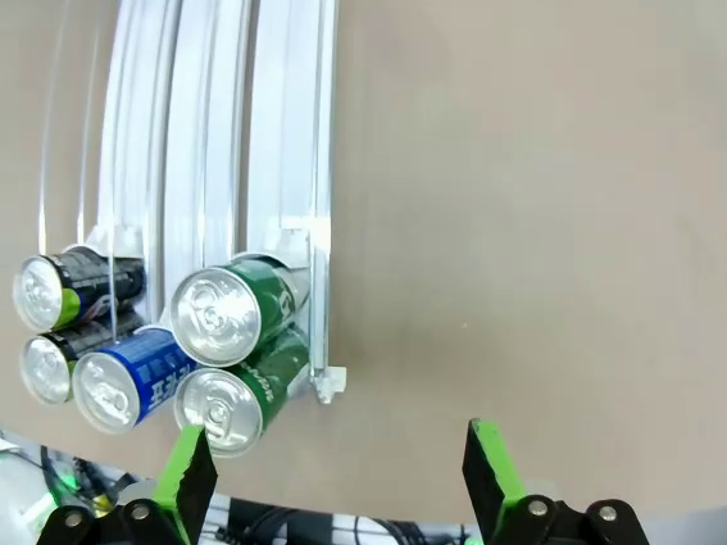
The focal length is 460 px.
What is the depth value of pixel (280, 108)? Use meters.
0.35 m.
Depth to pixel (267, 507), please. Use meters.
0.54 m.
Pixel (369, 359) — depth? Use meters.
0.37 m.
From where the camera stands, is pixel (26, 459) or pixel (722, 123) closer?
Pixel (722, 123).
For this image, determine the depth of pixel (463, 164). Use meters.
0.34 m.
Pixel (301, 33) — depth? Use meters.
0.34 m.
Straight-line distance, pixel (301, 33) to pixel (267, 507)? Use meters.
0.53 m.
